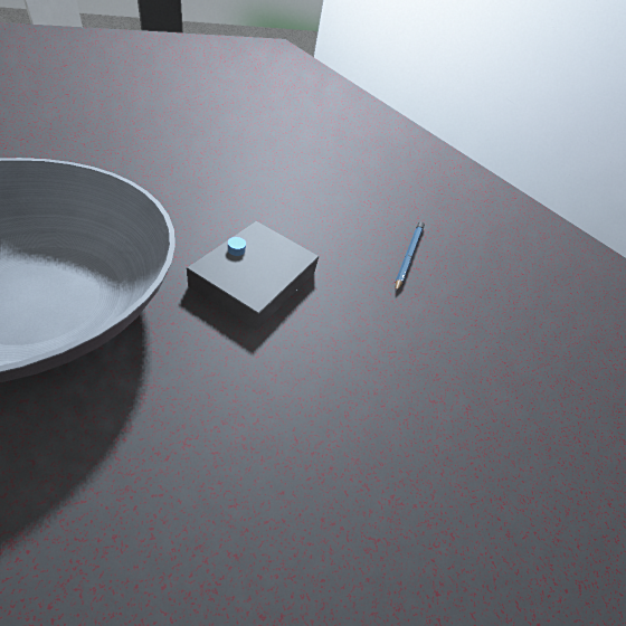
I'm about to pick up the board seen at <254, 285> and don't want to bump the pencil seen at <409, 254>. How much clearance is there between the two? 7cm
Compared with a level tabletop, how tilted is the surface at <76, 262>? 6°
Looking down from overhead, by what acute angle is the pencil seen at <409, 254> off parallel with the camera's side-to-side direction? 67°
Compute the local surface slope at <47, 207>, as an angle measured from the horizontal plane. 52°
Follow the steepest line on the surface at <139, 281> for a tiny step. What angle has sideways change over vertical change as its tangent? 47°
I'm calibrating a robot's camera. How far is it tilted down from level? 48°
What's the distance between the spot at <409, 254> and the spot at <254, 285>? 16cm
